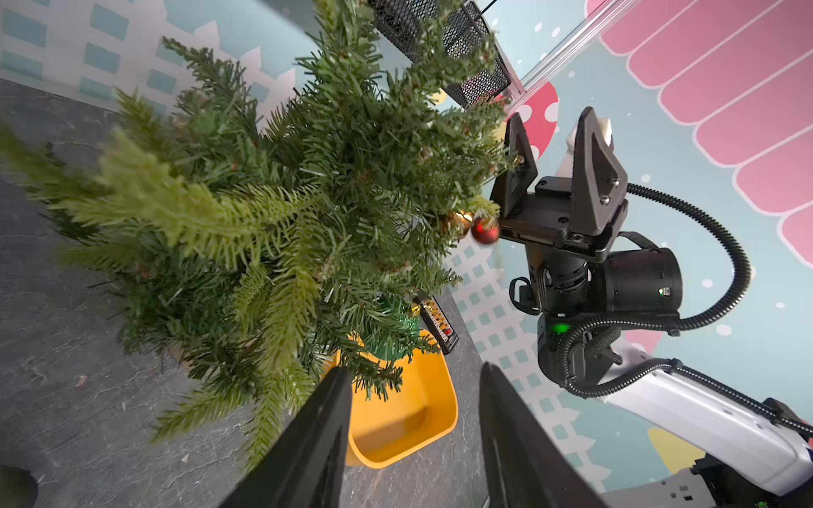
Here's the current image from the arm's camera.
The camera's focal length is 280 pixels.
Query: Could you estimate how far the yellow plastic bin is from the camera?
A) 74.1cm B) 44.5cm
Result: B
